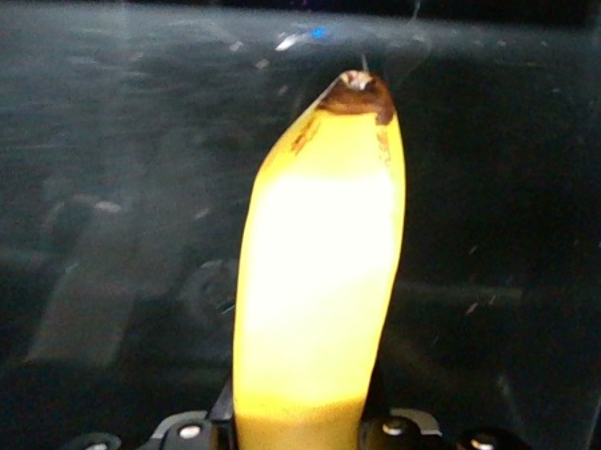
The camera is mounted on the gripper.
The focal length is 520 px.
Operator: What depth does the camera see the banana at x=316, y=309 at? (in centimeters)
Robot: 11.1
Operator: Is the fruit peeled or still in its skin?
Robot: It is still in its skin.
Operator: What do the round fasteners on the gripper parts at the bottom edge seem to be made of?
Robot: They seem to be made of shiny metal.
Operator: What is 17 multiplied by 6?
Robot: It is 102.
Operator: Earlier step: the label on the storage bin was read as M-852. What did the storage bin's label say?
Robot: M-852
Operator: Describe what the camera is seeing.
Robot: A yellow banana with a brown tip stands out brightly in the middle of the view, with strong glare on its skin. Dark gripper parts with metal fasteners are at the bottom edge. The background is a dark, shiny surface with faint reflections and marks.
